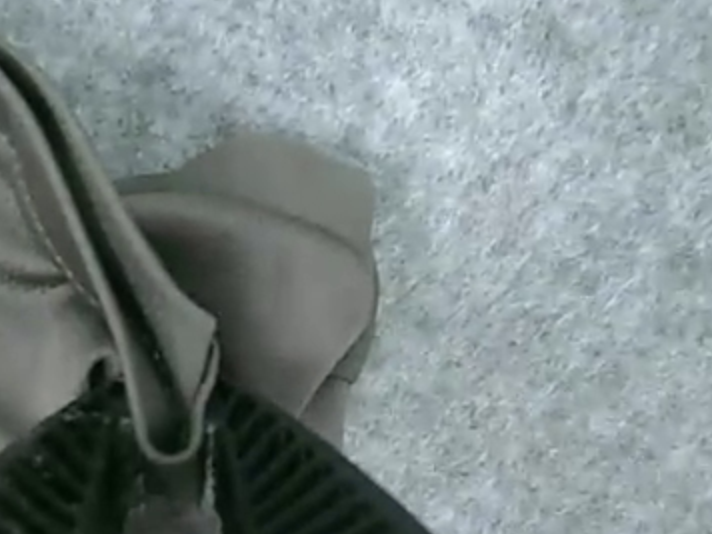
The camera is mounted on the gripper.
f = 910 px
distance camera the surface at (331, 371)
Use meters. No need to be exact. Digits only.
0.16
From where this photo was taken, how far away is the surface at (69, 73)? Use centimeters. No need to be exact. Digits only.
14
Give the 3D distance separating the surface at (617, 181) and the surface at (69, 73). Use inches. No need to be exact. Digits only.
4
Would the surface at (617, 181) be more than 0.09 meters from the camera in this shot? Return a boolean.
True
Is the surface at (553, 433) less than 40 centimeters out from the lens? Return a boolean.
True
